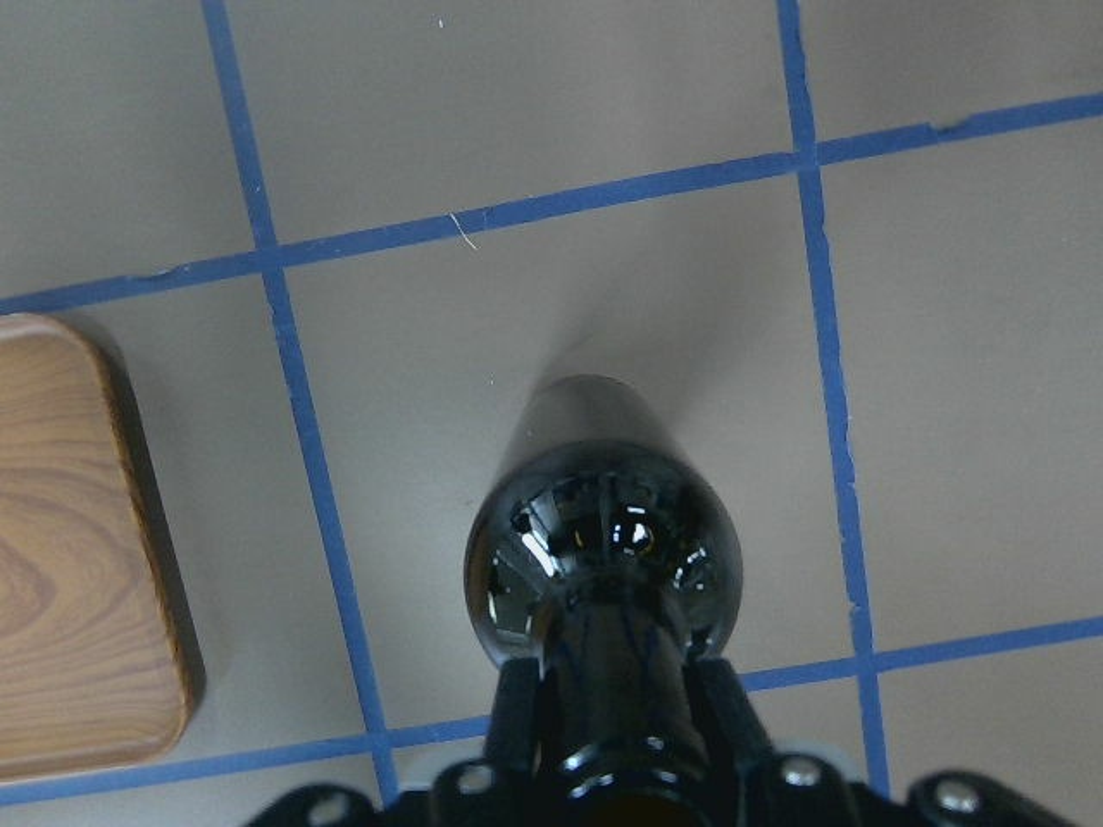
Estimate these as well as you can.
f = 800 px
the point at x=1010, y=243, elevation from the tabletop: 0.00 metres.
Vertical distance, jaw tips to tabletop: 0.21 metres.
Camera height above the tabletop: 0.36 metres.
